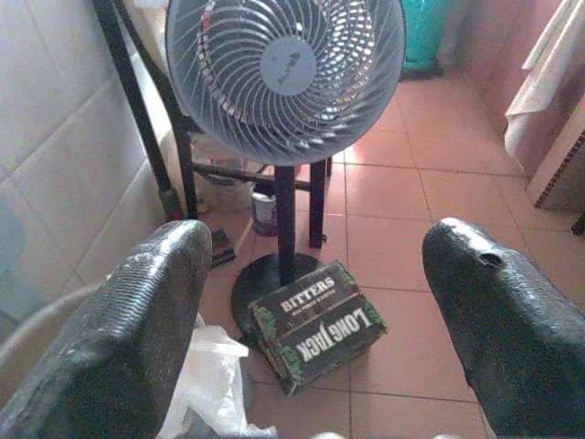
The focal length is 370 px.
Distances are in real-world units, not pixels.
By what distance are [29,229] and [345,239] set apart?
72.6 centimetres

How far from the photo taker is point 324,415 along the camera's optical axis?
2.474 feet

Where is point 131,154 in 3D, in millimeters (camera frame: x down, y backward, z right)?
(-147, -838, -368)

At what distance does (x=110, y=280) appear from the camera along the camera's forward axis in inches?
2.65

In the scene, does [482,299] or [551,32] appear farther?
[551,32]

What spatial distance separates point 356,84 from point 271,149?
119 millimetres

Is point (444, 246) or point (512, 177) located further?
point (512, 177)

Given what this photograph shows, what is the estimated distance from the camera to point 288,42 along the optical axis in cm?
36.8

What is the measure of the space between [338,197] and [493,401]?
1.10 m

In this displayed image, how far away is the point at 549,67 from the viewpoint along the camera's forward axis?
1.04m

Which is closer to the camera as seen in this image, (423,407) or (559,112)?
(423,407)

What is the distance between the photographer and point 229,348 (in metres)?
0.42

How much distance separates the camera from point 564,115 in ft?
3.49

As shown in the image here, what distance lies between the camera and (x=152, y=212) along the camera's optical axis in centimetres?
95.1

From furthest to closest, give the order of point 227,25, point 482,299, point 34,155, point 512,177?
point 512,177 > point 34,155 > point 227,25 > point 482,299

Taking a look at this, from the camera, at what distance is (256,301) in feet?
2.55

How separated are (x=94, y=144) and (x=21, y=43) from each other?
210 mm

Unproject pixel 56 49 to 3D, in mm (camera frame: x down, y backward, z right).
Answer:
(-271, -591, -380)

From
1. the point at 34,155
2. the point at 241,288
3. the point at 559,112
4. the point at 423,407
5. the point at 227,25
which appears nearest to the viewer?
the point at 227,25

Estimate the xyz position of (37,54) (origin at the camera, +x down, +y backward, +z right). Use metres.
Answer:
(-0.249, -0.557, -0.386)

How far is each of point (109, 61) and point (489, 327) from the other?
0.84 metres

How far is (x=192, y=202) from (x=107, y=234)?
31.6 cm

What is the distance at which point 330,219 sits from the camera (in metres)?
1.09
